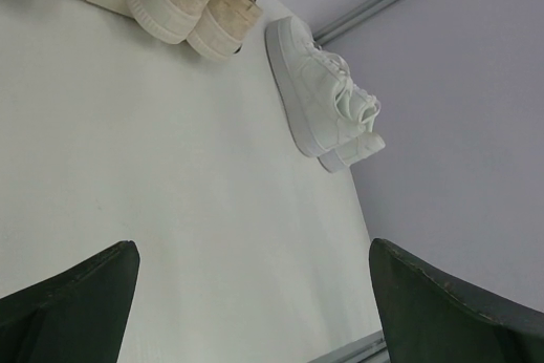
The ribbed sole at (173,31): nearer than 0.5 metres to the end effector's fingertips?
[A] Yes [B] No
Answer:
[A]
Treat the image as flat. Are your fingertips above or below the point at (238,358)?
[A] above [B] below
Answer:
[A]
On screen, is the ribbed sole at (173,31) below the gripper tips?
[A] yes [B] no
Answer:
[B]
